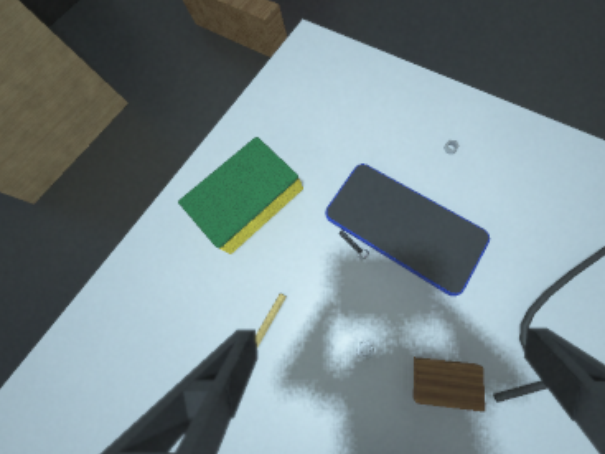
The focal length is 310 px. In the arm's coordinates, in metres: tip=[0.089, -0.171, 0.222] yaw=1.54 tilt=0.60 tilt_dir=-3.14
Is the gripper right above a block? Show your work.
Block: at (449, 383)
Where the gripper would land, going straight down: (369, 327)
Gap right in the picture ≈ 0.059 m
Gap up in the picture ≈ -0.040 m
Picture right, in the arm's axes = (cos(yaw), sin(yaw)) = (cos(1.54), sin(1.54)) = (0.031, 1.000)
Picture up, in the arm's axes = (-sin(yaw), cos(yaw)) = (-1.000, 0.031)
Move = gap right * picture right + gap up * picture up = 0.059 * (0.031, 1.000) + (-0.040) * (-1.000, 0.031) = (0.042, 0.058) m
New position = tip + move = (0.089, -0.171) + (0.042, 0.058) = (0.131, -0.113) m
Distance to move = sqrt(0.042^2 + 0.058^2) = 0.072 m
Lined up (within 0.02 m)? 0.072 >= 0.02, so no
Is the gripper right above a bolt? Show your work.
Bolt: at (353, 245)
Where the gripper would land, going straight down: (369, 327)
Gap right in the picture ≈ -0.012 m
Gap up in the picture ≈ 0.073 m
Picture right, in the arm's axes = (cos(yaw), sin(yaw)) = (cos(1.54), sin(1.54)) = (0.031, 1.000)
Picture up, in the arm's axes = (-sin(yaw), cos(yaw)) = (-1.000, 0.031)
Move = gap right * picture right + gap up * picture up = -0.012 * (0.031, 1.000) + 0.073 * (-1.000, 0.031) = (-0.073, -0.010) m
New position = tip + move = (0.089, -0.171) + (-0.073, -0.010) = (0.016, -0.181) m
Distance to move = sqrt((-0.073)^2 + (-0.010)^2) = 0.074 m
Lined up (within 0.02 m)? 0.074 >= 0.02, so no
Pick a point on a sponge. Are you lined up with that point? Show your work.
Sponge: at (241, 195)
Where the gripper would land, going straight down: (369, 327)
Gap right in the picture ≈ -0.115 m
Gap up in the picture ≈ 0.115 m
Picture right, in the arm's axes = (cos(yaw), sin(yaw)) = (cos(1.54), sin(1.54)) = (0.031, 1.000)
Picture up, in the arm's axes = (-sin(yaw), cos(yaw)) = (-1.000, 0.031)
Move = gap right * picture right + gap up * picture up = -0.115 * (0.031, 1.000) + 0.115 * (-1.000, 0.031) = (-0.119, -0.111) m
New position = tip + move = (0.089, -0.171) + (-0.119, -0.111) = (-0.030, -0.282) m
Distance to move = sqrt((-0.119)^2 + (-0.111)^2) = 0.163 m
Lined up (within 0.02 m)? 0.163 >= 0.02, so no
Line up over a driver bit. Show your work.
Driver bit: at (269, 317)
Where the gripper would land, going straight down: (369, 327)
Gap right in the picture ≈ -0.087 m
Gap up in the picture ≈ 0.008 m
Picture right, in the arm's axes = (cos(yaw), sin(yaw)) = (cos(1.54), sin(1.54)) = (0.031, 1.000)
Picture up, in the arm's axes = (-sin(yaw), cos(yaw)) = (-1.000, 0.031)
Move = gap right * picture right + gap up * picture up = -0.087 * (0.031, 1.000) + 0.008 * (-1.000, 0.031) = (-0.011, -0.087) m
New position = tip + move = (0.089, -0.171) + (-0.011, -0.087) = (0.078, -0.258) m
Distance to move = sqrt((-0.011)^2 + (-0.087)^2) = 0.088 m
Already lined up (within 0.02 m)? 0.088 >= 0.02, so no
